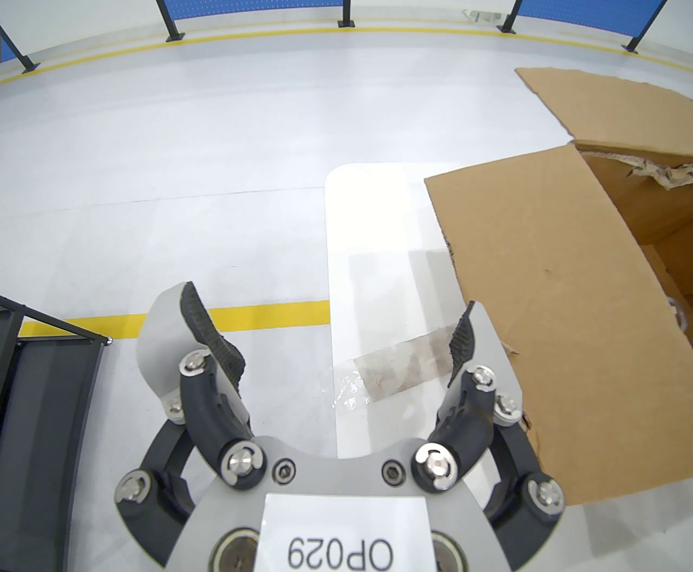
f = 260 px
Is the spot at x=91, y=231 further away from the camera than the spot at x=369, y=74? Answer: no
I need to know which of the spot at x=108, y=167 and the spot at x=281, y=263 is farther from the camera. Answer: the spot at x=108, y=167
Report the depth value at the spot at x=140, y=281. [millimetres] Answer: approx. 1034 mm
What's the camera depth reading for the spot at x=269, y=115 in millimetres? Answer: approx. 1499 mm
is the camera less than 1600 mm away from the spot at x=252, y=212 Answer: yes
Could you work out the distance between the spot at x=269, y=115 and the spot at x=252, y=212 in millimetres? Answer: approx. 750 mm
